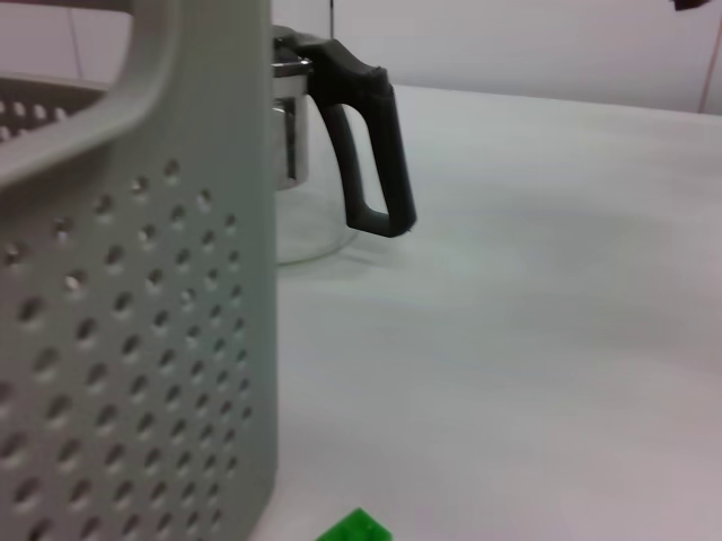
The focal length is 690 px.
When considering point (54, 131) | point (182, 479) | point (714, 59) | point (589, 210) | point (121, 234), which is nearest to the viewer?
point (54, 131)

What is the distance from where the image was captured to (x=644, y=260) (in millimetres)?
406

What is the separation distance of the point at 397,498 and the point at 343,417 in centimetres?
4.8

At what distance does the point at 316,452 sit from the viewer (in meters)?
0.27

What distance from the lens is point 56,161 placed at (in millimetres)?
101

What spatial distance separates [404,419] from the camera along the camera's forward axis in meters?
0.29

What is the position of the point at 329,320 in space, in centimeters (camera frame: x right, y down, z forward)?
(-1.2, 2.3, 35.3)

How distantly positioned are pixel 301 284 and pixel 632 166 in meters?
0.30

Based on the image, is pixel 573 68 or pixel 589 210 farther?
pixel 573 68

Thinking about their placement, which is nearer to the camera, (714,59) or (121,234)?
(121,234)

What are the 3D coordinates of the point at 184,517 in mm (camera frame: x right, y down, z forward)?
(-42, 60, 172)

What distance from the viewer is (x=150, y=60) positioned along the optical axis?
0.400ft

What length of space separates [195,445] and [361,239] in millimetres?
272

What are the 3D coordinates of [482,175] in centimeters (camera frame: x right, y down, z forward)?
(9.9, -7.7, 52.8)

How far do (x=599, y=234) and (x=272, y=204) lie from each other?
0.997 ft

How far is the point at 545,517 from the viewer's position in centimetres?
24.1

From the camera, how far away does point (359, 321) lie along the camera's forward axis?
0.35 metres

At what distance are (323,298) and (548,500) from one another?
6.52 inches

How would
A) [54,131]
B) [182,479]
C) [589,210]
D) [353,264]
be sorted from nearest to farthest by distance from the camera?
[54,131] < [182,479] < [353,264] < [589,210]

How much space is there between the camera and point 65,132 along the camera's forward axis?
10.6cm

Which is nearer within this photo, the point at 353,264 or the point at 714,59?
the point at 353,264

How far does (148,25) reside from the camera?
122 mm

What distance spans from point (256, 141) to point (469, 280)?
23.6cm
